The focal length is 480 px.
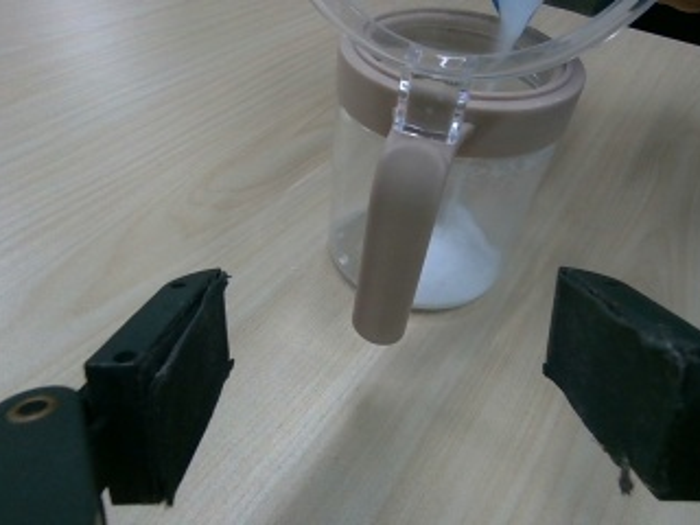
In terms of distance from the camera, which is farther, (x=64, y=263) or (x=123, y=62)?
(x=123, y=62)

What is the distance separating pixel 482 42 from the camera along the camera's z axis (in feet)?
0.588

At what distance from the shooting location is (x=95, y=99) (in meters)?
0.294

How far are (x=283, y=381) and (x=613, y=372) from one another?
0.383 feet

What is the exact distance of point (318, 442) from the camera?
0.510 feet

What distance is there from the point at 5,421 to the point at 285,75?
0.312 meters

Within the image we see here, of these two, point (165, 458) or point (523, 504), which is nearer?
point (165, 458)

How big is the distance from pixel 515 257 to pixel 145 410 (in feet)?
0.628

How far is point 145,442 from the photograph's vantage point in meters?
0.068

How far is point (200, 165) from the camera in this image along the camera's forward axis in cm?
25.5

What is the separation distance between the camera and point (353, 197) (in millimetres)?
175

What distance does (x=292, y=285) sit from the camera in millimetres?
202

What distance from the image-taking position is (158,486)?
2.76 inches

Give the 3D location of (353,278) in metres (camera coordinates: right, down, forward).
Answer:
(0.001, 0.007, 0.200)

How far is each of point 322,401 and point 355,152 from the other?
8.7cm

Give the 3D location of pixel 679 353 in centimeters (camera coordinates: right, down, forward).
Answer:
(4.6, 1.3, 6.5)

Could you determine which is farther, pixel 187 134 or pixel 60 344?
pixel 187 134

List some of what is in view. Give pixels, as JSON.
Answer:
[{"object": "jug", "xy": [440, 208]}]
